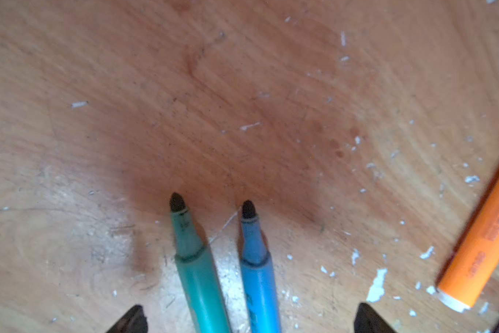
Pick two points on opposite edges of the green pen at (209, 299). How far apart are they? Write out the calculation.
Actual span ≈ 1.5 cm
Edge pixels: (188, 305), (222, 296)
Apparent span = √((222 − 188)² + (305 − 296)²) = 35 px
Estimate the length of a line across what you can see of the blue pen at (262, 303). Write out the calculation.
Actual span ≈ 1.4 cm
Edge pixels: (247, 306), (277, 301)
Apparent span = √((277 − 247)² + (306 − 301)²) = 30 px
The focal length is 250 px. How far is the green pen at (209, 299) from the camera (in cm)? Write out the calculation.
Depth = focal length × actual span ÷ apparent span = 250 × 1.5 ÷ 35 = 10.7 cm
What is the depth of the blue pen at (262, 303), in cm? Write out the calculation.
Depth = focal length × actual span ÷ apparent span = 250 × 1.4 ÷ 30 = 11.7 cm
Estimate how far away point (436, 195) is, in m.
0.131
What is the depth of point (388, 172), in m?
0.123
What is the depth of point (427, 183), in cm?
12.9
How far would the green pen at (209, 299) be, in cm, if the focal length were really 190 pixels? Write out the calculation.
Depth = focal length × actual span ÷ apparent span = 190 × 1.5 ÷ 35 = 8.1 cm
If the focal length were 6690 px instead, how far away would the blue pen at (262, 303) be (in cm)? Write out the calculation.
Depth = focal length × actual span ÷ apparent span = 6690 × 1.4 ÷ 30 = 312.2 cm
